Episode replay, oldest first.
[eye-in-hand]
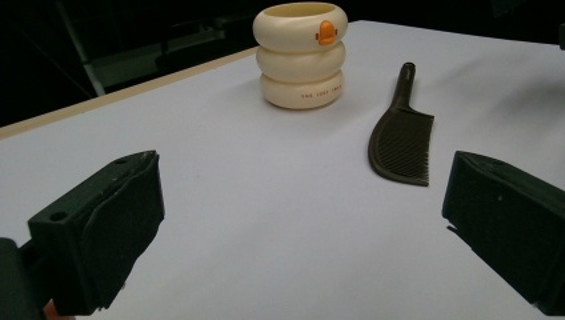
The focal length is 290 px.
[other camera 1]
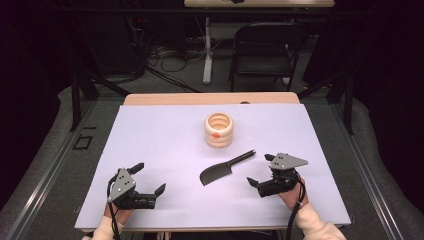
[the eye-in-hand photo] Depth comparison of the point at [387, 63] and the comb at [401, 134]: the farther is the point at [387, 63].
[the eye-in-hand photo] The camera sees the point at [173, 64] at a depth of 1.12 meters.
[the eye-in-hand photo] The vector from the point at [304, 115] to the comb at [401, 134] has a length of 0.11 meters.
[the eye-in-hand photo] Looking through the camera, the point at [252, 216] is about 0.21 meters away.
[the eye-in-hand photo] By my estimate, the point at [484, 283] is 0.16 meters from the camera.
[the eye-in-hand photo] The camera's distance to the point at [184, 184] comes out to 0.25 meters.
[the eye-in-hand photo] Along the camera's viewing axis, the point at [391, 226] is 0.20 meters out.
